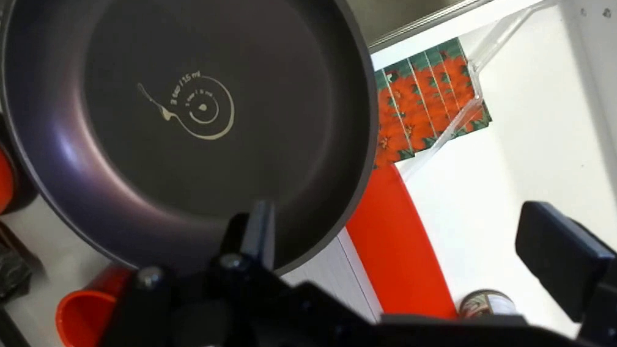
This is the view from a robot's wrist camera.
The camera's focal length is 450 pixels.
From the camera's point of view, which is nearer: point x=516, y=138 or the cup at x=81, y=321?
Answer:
The cup at x=81, y=321
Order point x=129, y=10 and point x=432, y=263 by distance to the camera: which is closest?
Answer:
Point x=129, y=10
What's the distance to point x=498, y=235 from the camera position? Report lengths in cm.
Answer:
About 58.6 cm
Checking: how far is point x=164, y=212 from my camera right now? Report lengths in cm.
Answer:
About 43.6 cm
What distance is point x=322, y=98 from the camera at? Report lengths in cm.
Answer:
About 37.1 cm
